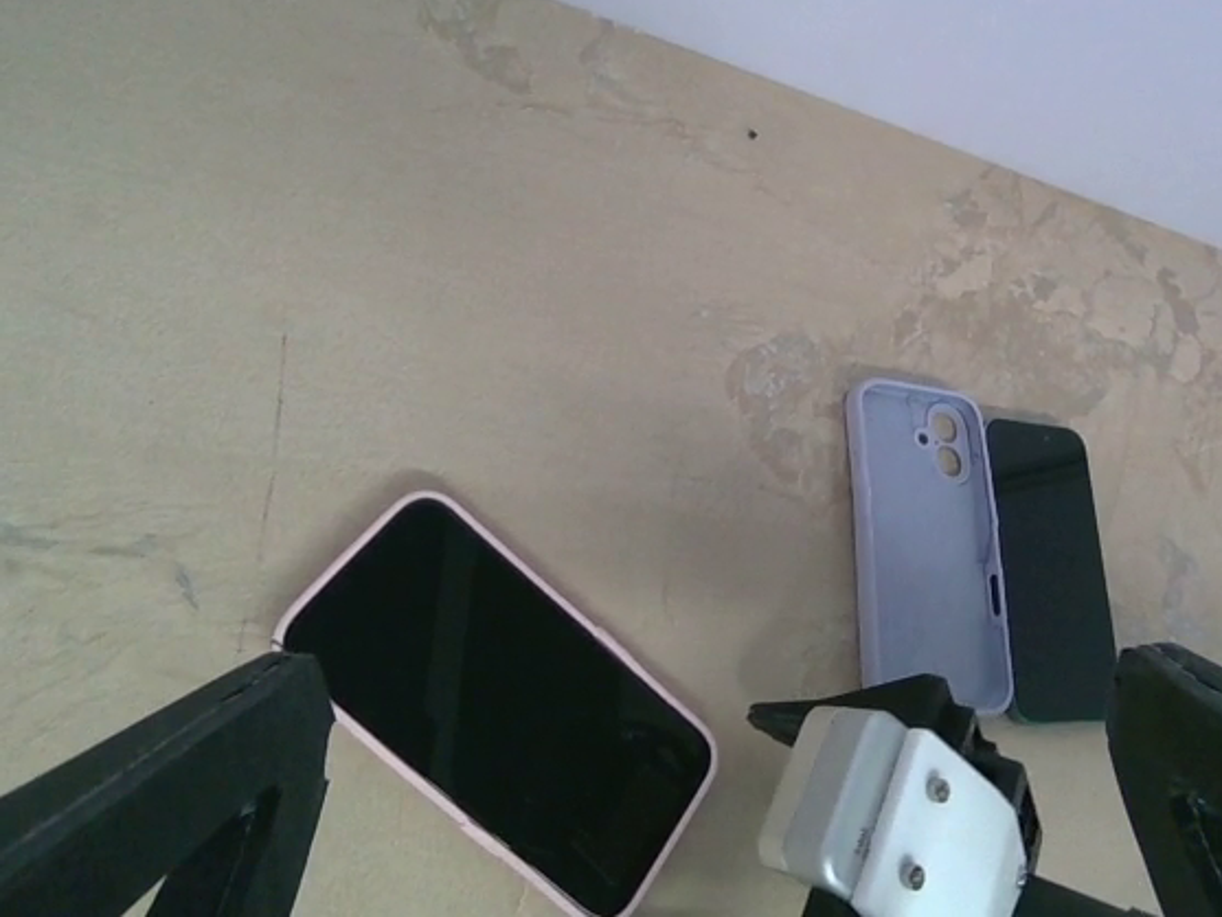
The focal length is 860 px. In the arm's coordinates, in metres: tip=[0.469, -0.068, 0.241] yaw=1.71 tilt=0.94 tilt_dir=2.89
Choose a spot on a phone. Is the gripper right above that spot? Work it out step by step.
Phone: pixel (474, 681)
Where the gripper would land: (414, 734)
Error right in the picture ~ 0.017 m
Error up in the picture ~ 0.017 m
Picture right, in the arm's axes = (cos(yaw), sin(yaw)) = (cos(1.71), sin(1.71)) = (-0.139, 0.990)
Picture up, in the arm's axes = (-sin(yaw), cos(yaw)) = (-0.990, -0.139)
Move = error right * picture right + error up * picture up = 0.017 * (-0.139, 0.990) + 0.017 * (-0.990, -0.139) = (-0.019, 0.014) m
New position = tip + move = (0.469, -0.068) + (-0.019, 0.014) = (0.450, -0.054) m
Distance to move = sqrt((-0.019)**2 + 0.014**2) = 0.024 m
Lined up (within 0.02 m)? 0.024 >= 0.02, so no
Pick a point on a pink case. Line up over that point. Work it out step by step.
Pink case: pixel (417, 779)
Where the gripper would land: (414, 734)
Error right in the picture ~ 0.002 m
Error up in the picture ~ -0.013 m
Picture right, in the arm's axes = (cos(yaw), sin(yaw)) = (cos(1.71), sin(1.71)) = (-0.139, 0.990)
Picture up, in the arm's axes = (-sin(yaw), cos(yaw)) = (-0.990, -0.139)
Move = error right * picture right + error up * picture up = 0.002 * (-0.139, 0.990) + (-0.013) * (-0.990, -0.139) = (0.013, 0.004) m
New position = tip + move = (0.469, -0.068) + (0.013, 0.004) = (0.482, -0.064) m
Distance to move = sqrt(0.013**2 + 0.004**2) = 0.014 m
Lined up before the move (within 0.02 m)? 0.014 < 0.02, so yes
